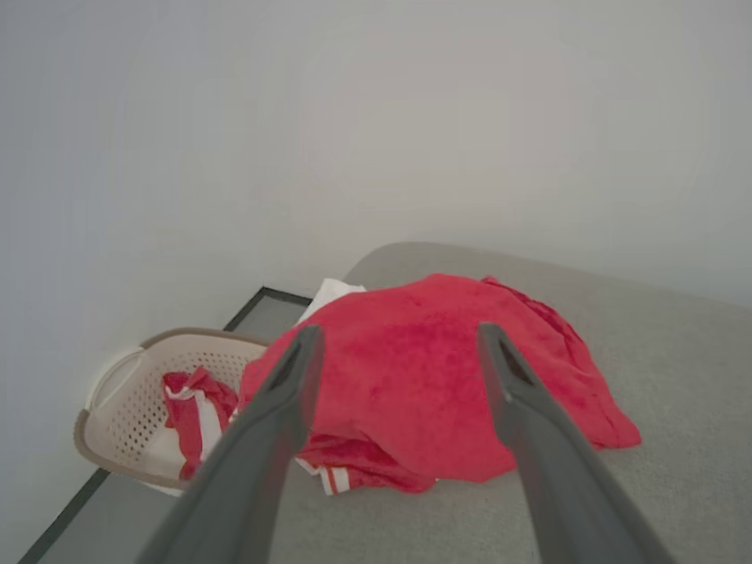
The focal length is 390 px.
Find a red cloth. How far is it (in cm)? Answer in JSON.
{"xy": [403, 433], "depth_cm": 26.8}
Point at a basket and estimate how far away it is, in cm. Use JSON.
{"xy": [124, 439], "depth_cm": 59.9}
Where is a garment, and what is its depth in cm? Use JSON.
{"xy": [200, 398], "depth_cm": 66.9}
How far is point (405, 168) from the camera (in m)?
0.620
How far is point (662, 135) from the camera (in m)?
0.468
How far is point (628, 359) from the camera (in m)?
0.366
